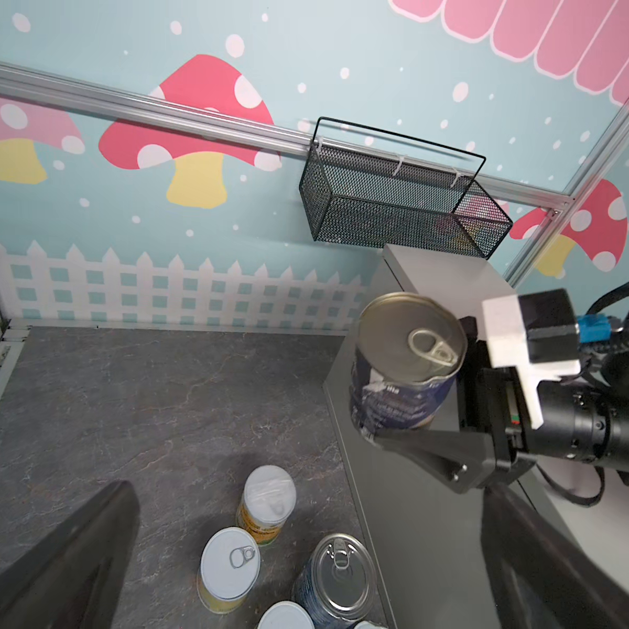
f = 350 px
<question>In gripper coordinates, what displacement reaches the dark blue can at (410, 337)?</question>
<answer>Right: 7.4 cm, then down: 4.0 cm, then forward: 14.4 cm</answer>
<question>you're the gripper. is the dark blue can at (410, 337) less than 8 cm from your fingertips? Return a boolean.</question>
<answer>False</answer>
